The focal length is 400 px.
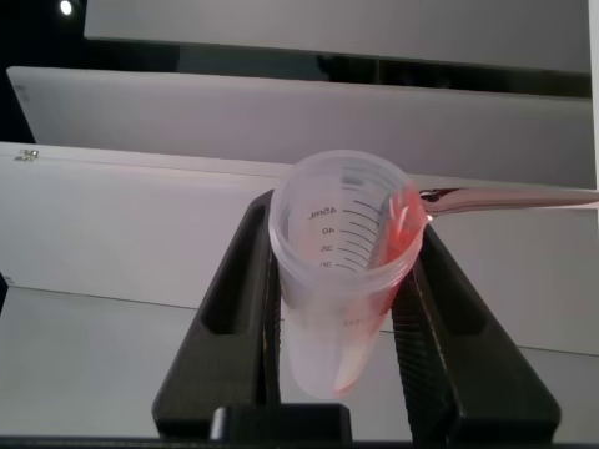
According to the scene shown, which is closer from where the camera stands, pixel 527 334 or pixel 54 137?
pixel 527 334

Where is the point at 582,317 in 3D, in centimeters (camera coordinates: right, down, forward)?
(62.1, 20.4, 89.0)

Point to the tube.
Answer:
(345, 270)

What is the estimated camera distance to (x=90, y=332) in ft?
3.506

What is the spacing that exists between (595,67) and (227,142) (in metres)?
0.816

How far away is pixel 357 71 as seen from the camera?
132.3 cm

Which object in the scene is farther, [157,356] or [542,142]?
[157,356]

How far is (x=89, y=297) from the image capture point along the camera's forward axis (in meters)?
1.093

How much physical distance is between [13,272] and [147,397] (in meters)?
0.511

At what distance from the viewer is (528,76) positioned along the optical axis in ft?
4.325

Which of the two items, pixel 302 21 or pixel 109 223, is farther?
pixel 302 21

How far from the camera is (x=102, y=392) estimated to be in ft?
3.359

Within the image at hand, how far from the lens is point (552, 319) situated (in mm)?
905

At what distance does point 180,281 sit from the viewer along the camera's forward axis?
3.293 feet

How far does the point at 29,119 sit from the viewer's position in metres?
1.037

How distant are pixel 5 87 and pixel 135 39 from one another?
1.365 feet

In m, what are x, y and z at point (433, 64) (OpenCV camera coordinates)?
(0.440, -0.526, 1.323)

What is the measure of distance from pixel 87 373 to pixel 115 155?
59.9cm
